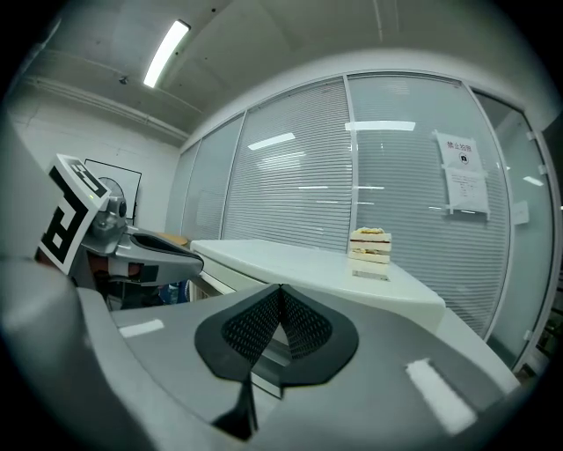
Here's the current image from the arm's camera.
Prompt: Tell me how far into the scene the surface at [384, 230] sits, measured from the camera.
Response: 56.9cm

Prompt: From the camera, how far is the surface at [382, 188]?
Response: 58.8cm

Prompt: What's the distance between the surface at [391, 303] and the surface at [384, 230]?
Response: 63.4cm

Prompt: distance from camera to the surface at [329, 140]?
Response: 75.7cm

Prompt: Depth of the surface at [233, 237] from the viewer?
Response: 110.1cm

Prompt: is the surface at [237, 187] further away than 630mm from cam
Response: Yes

